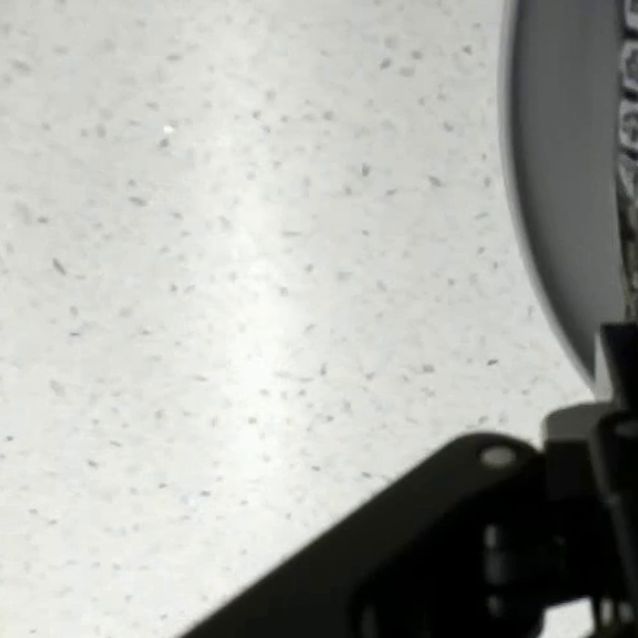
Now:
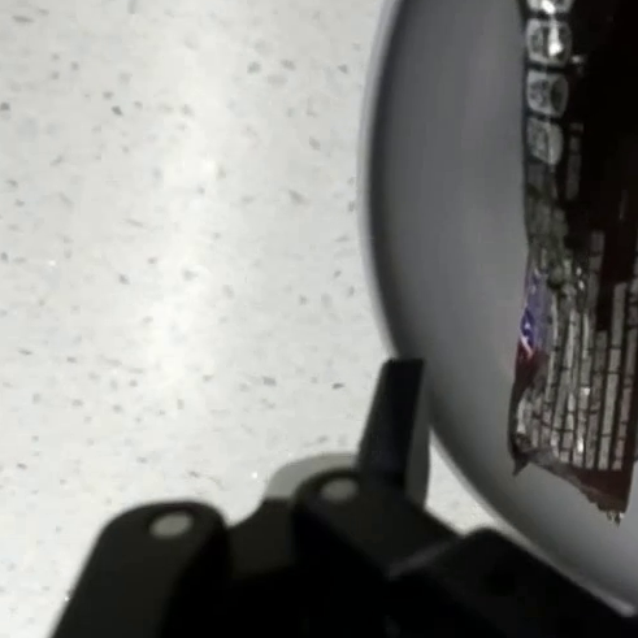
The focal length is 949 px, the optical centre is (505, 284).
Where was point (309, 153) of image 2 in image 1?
[444, 137]
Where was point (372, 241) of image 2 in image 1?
[520, 202]
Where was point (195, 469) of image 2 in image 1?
[367, 469]
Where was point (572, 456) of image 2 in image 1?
moved
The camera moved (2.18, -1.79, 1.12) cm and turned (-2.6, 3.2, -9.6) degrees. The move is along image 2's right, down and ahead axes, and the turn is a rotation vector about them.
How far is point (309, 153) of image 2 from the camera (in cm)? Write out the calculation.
Match in image 1: (444, 137)
Lens distortion: small
Without the rotation = (444, 137) rotated by (2.6, -3.2, 9.6) degrees = (419, 79)
Parallax in x = 419 - 309 = 110 px
Pixels from centre = 419 - 505 = -86 px
Depth = (focal length × move right - pixels from centre × move ahead) / parallax = (949 × 2.18 - (-86) × 1.12) / 110 = (2068.82 - (-96.32)) / 110 = 2165.14 / 110 = 19.7 cm
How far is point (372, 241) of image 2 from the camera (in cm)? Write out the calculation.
Match in image 1: (520, 202)
Lens distortion: small
Without the rotation = (520, 202) rotated by (2.6, -3.2, 9.6) degrees = (484, 158)
Parallax in x = 484 - 372 = 112 px
Pixels from centre = 484 - 505 = -21 px
Depth = (focal length × move right - pixels from centre × move ahead) / parallax = (949 × 2.18 - (-21) × 1.12) / 112 = (2068.82 - (-23.52)) / 112 = 2092.34 / 112 = 18.7 cm
